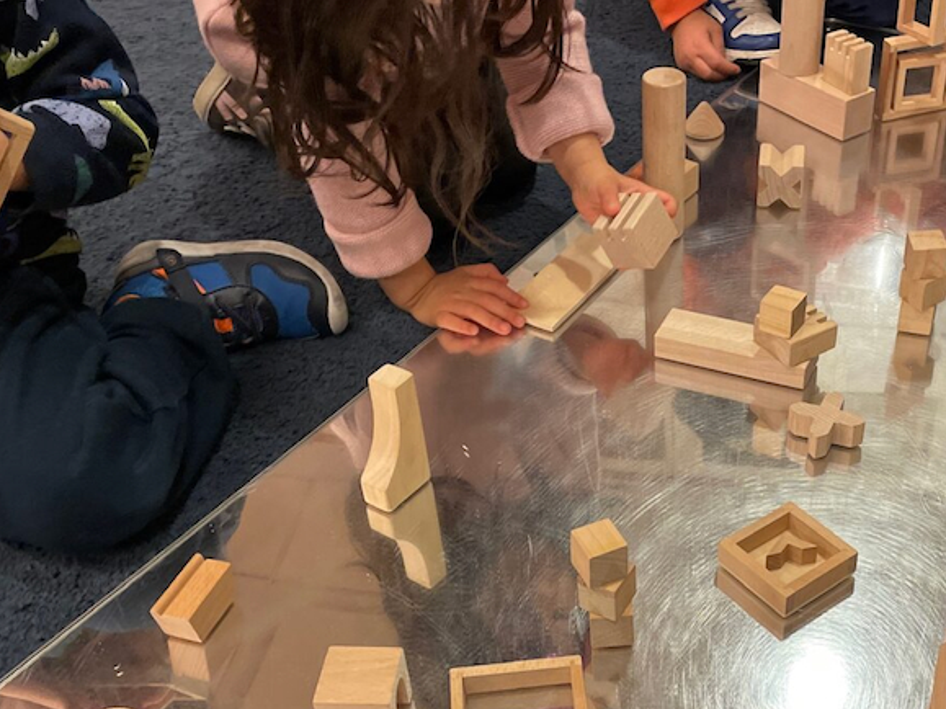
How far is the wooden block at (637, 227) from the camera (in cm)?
99.0
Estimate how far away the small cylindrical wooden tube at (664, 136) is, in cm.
110.7
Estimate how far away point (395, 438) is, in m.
0.83
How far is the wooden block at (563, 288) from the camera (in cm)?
104.1
